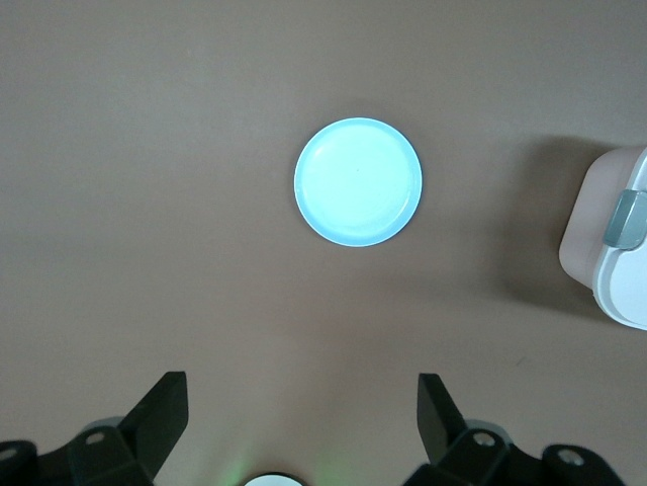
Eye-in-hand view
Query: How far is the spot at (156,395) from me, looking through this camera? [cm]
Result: I'd say 13.0 cm.
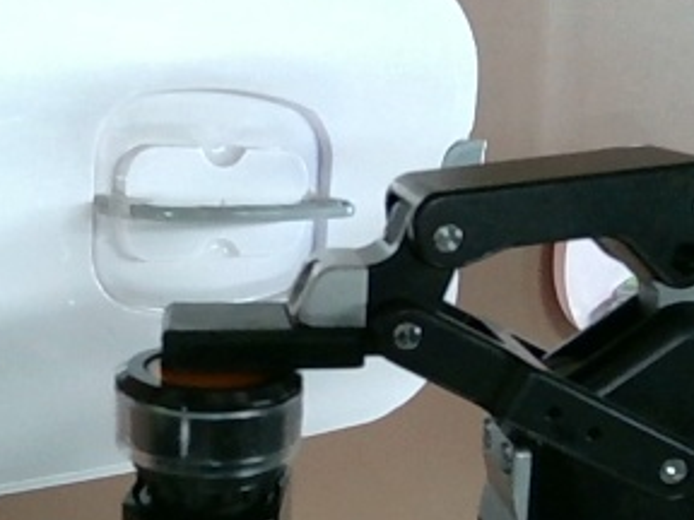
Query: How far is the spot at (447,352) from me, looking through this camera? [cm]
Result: I'd say 17.9 cm.
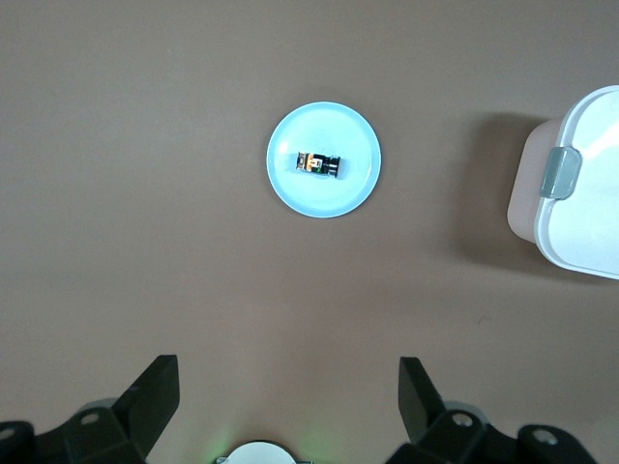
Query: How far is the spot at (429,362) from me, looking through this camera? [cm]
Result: I'd say 68.0 cm.
